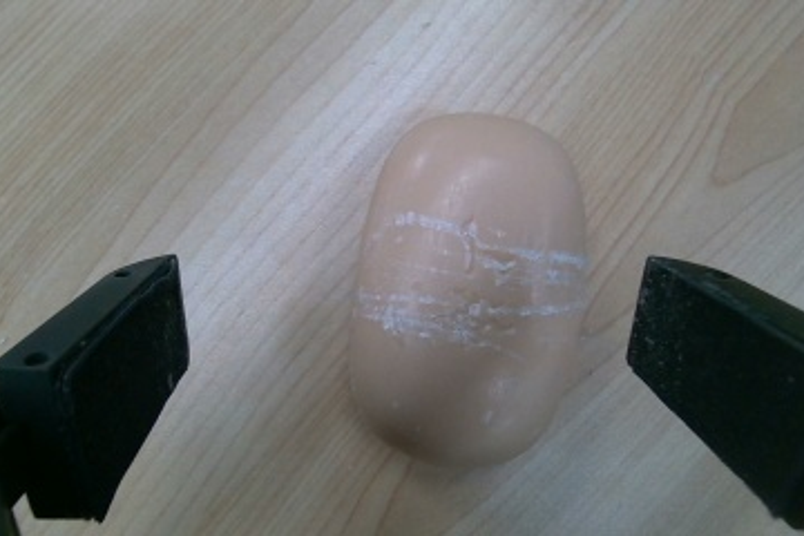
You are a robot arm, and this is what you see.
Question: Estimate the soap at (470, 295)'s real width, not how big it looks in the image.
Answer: approximately 5.8 cm

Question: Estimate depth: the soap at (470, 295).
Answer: approximately 11.5 cm

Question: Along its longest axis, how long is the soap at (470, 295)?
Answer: approximately 8.9 cm

